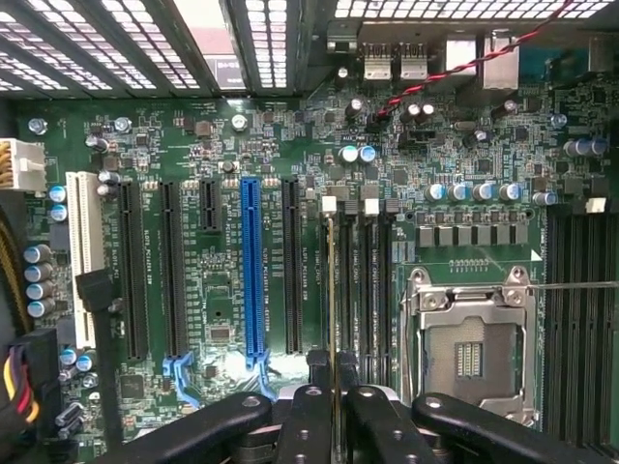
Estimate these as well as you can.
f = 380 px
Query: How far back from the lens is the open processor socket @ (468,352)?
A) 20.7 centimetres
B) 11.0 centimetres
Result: A
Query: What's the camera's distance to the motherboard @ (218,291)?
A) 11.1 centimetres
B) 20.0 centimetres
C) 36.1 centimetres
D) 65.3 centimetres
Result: B
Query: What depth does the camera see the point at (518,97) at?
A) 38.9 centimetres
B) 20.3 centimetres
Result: B
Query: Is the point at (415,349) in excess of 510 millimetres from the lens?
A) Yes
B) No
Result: B
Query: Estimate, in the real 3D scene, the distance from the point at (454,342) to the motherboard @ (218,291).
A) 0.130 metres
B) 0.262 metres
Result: A
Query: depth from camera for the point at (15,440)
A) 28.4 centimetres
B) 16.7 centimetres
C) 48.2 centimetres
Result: B
